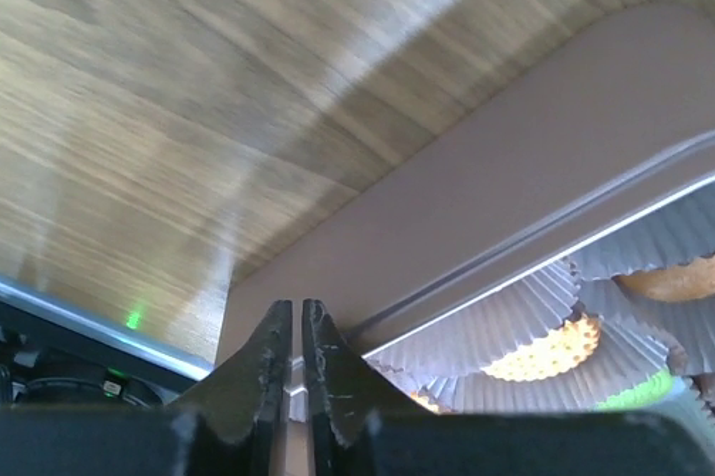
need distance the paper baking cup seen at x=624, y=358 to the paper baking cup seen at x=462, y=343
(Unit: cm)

Roughly 5.6cm

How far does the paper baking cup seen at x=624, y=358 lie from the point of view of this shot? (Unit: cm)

Roughly 18.4cm

